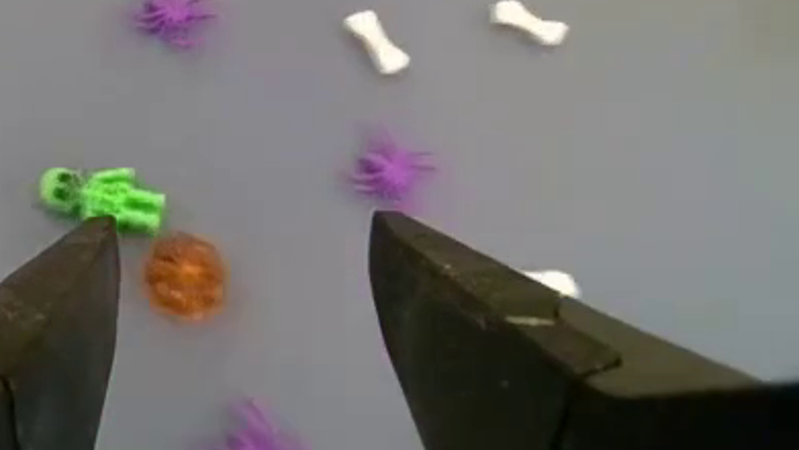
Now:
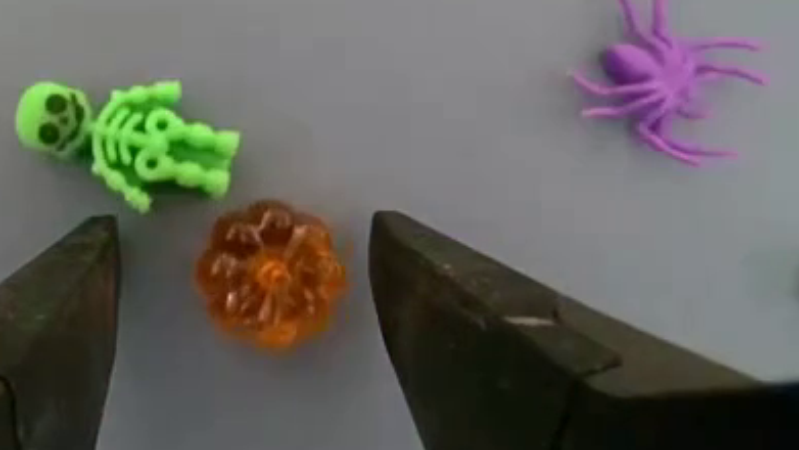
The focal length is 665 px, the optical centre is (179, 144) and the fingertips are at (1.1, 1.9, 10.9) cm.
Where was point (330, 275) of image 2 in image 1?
[222, 276]
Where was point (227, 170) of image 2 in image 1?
[159, 216]
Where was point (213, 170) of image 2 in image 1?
[151, 216]
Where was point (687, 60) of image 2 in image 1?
[405, 161]
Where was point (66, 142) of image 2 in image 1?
[70, 199]
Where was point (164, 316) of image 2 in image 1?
[125, 307]
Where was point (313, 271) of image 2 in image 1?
[213, 274]
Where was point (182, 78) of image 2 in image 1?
[134, 166]
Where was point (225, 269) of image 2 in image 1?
[162, 273]
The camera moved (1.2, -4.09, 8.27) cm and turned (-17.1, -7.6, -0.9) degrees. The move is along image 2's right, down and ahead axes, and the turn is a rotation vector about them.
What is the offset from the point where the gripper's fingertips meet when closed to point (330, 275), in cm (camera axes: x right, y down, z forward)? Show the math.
Same point in image 1: (222, 276)
Lens distortion: small
Without the rotation = (222, 276) rotated by (17.1, 7.6, 0.9) degrees = (311, 77)
Parallax in y = 77 - 275 = -198 px
Pixels from centre = 77 - 144 = -67 px
Depth = (focal length * move down - pixels from centre * move ahead) / parallax = (665 * (-4.09) - (-67) * 8.27) / (-198) = (-2719.85 - (-554.09)) / (-198) = -2165.76 / (-198) = 10.9 cm
Right of the camera = (x - centre x) * depth / focal length = (330 - 179) * 10.9 / 665 = 2.5 cm
Down from the camera = (y - centre y) * depth / focal length = (275 - 144) * 10.9 / 665 = 2.1 cm
Offset = (right, down, depth) - fingertips = (2.5, 2.1, 10.9) - (1.1, 1.9, 10.9) = (1.4, 0.2, 0.0) cm
Between the fingers? yes
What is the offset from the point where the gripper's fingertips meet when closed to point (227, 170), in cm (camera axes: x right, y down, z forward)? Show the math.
Same point in image 1: (159, 216)
Lens distortion: small
Without the rotation = (159, 216) rotated by (17.1, 7.6, 0.9) degrees = (249, 16)
Parallax in y = 16 - 170 = -154 px
Pixels from centre = 16 - 144 = -128 px
Depth = (focal length * move down - pixels from centre * move ahead) / parallax = (665 * (-4.09) - (-128) * 8.27) / (-154) = (-2719.85 - (-1058.56)) / (-154) = -1661.29 / (-154) = 10.8 cm
Right of the camera = (x - centre x) * depth / focal length = (227 - 179) * 10.8 / 665 = 0.8 cm
Down from the camera = (y - centre y) * depth / focal length = (170 - 144) * 10.8 / 665 = 0.4 cm
Offset = (right, down, depth) - fingertips = (0.8, 0.4, 10.8) - (1.1, 1.9, 10.9) = (-0.3, -1.5, -0.1) cm
Between the fingers? maybe
